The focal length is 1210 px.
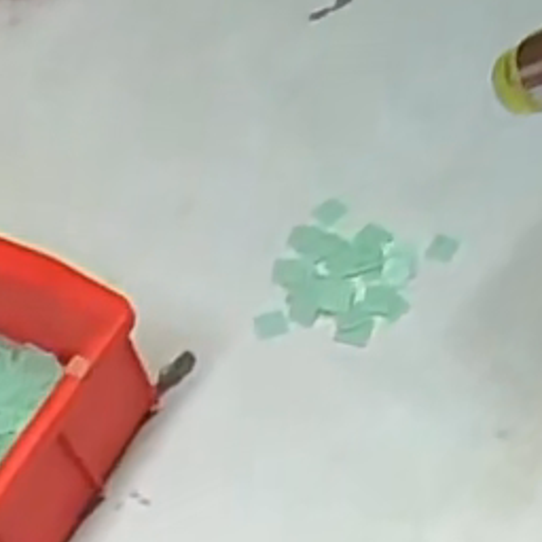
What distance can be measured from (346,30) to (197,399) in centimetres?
18.3

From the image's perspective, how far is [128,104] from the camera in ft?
1.69

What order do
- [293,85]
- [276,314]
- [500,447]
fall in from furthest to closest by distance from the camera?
[293,85] → [276,314] → [500,447]

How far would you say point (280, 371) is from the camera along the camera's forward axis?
0.43 metres

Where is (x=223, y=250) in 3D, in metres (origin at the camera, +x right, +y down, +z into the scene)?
(-0.018, -0.008, 0.463)

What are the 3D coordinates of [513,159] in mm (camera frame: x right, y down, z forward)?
(93, -43, 462)

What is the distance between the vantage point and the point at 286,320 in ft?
1.45

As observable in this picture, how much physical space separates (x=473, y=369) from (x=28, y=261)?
156 millimetres

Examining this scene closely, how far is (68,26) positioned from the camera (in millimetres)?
549

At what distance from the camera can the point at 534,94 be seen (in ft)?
1.14

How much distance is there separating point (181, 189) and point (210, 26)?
3.37 inches

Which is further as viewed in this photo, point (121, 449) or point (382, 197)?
point (382, 197)

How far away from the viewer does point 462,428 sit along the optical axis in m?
0.41

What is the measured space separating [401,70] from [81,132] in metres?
0.14

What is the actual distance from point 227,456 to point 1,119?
0.642 ft

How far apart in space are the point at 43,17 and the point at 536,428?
29.6 cm

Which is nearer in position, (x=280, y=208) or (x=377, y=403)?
(x=377, y=403)

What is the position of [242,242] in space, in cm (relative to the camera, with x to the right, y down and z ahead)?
(-1.1, -1.1, 46.5)

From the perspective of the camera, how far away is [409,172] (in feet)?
1.55

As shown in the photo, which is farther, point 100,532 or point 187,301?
point 187,301

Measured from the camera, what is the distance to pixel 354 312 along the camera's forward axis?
0.44 meters

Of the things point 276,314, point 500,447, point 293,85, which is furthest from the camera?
point 293,85

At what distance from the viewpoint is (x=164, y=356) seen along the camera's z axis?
442 mm
